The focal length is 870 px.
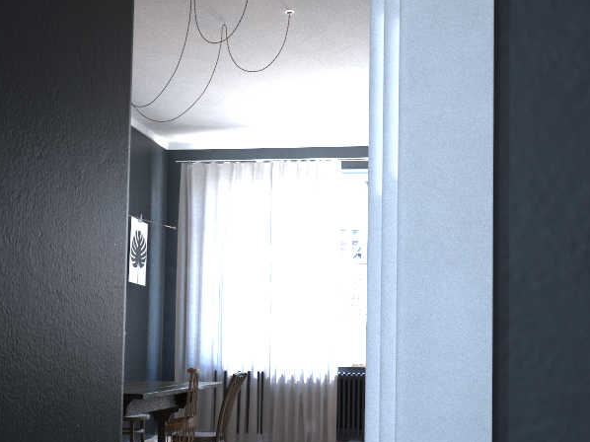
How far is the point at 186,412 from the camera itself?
527 centimetres

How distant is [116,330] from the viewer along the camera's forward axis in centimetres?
289

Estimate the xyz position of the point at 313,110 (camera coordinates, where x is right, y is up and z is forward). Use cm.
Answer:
(16, 93, 759)

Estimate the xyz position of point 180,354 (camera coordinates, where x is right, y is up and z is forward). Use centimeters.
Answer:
(-112, -130, 846)

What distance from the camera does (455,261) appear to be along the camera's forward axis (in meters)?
0.68

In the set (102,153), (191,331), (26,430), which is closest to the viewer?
(26,430)

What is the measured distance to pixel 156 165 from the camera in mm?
8660

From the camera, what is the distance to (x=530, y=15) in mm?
727

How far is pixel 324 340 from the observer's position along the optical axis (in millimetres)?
8184

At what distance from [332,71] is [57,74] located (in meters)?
4.16

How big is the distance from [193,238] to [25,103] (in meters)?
6.35

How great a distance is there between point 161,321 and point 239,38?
3691 millimetres

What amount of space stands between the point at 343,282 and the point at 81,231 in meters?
6.15

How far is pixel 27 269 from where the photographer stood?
7.55 ft

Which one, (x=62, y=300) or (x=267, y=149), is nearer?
(x=62, y=300)

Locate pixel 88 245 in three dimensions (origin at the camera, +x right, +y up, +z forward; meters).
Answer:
(-0.63, -0.08, 2.68)

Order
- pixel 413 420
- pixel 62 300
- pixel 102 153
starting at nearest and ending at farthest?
pixel 413 420
pixel 62 300
pixel 102 153

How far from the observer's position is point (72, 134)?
260 cm

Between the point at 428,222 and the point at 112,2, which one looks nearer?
the point at 428,222

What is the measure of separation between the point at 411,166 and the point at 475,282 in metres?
0.10

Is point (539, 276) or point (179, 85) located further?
point (179, 85)

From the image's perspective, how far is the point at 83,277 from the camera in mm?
2640

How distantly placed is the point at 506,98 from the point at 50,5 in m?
2.02
